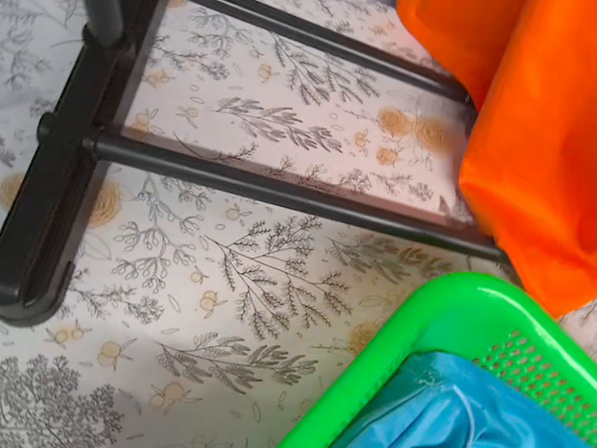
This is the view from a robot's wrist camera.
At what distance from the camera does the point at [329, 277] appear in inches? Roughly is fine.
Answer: Its depth is about 16 in.
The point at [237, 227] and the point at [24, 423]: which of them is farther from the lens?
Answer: I think the point at [237, 227].
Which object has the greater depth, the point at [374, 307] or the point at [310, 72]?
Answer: The point at [310, 72] sits farther back.
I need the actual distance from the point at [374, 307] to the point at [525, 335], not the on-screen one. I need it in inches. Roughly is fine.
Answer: Close to 5 in.
